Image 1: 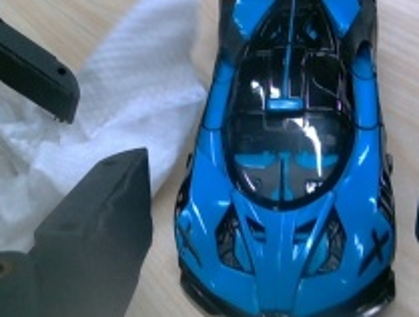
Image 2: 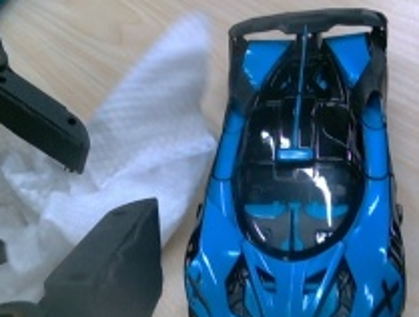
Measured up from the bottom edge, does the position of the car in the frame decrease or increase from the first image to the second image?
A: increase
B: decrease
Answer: B
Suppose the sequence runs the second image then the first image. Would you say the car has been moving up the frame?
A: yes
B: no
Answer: A
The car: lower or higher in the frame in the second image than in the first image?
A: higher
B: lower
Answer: B
